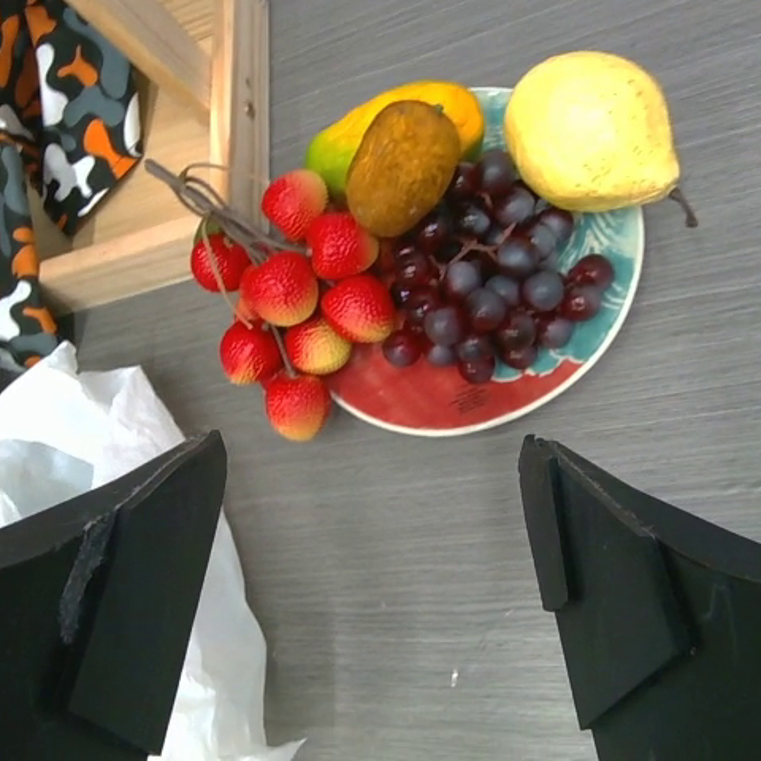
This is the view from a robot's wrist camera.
### Is the gap between the fingertips and the plate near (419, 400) smaller than 35 cm? Yes or no?
yes

### How much approach distance remains between the fingertips and the brown fruit near (408, 151)?
18.7 cm

### Compute the lateral displacement of the brown fruit near (408, 151) from the center of the fingertips.
right: 1.3 cm

